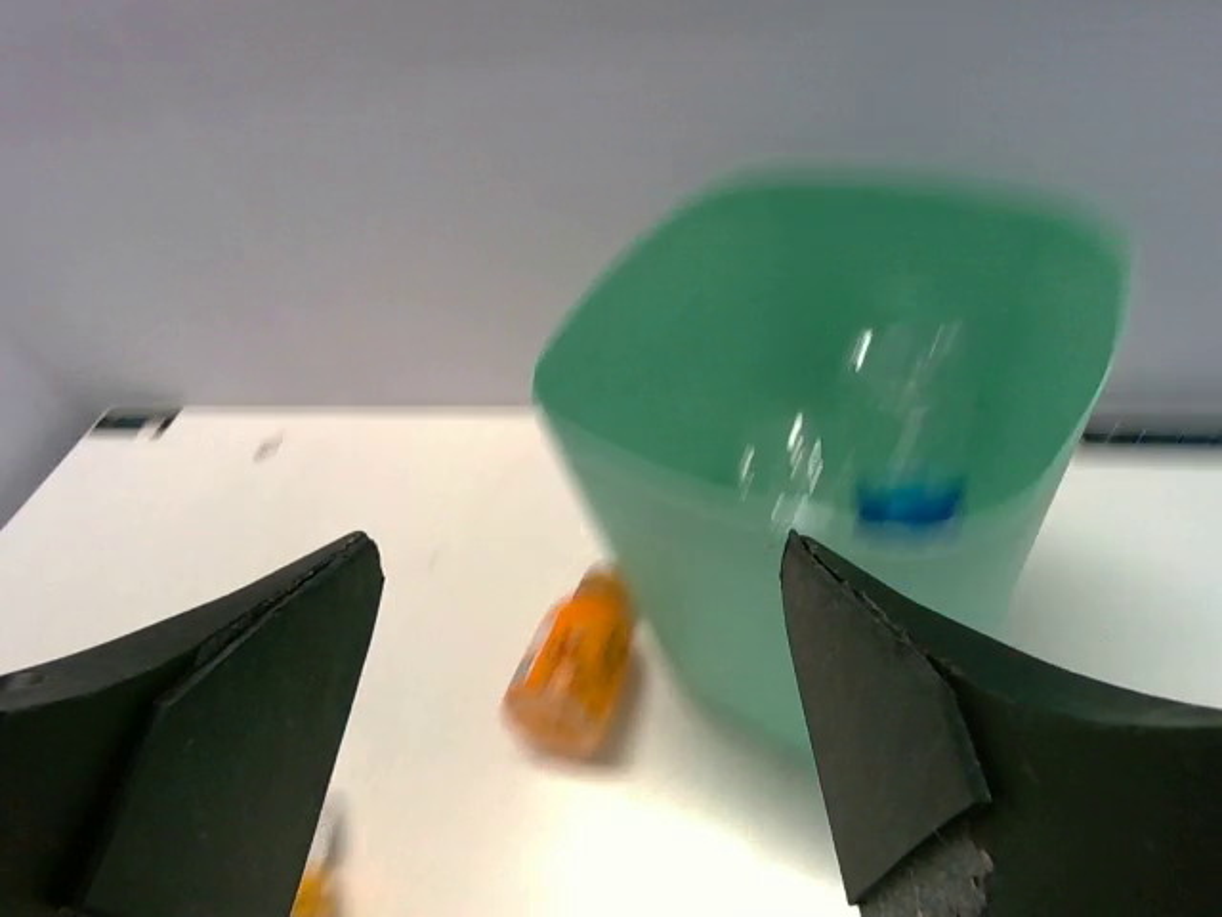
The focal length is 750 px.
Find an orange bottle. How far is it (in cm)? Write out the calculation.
Location: (566, 688)
Edges: (534, 639), (623, 683)
Size in pixels = sqrt((623 - 534)^2 + (683 - 639)^2) = 99 px
Physical size ≈ 6.1 cm
Distance from the camera = focal length * physical size / size in pixels = 750 * 6.1 / 99 = 46.2 cm
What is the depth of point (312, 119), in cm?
52.1
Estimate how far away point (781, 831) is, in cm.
41.5
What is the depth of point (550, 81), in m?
0.463
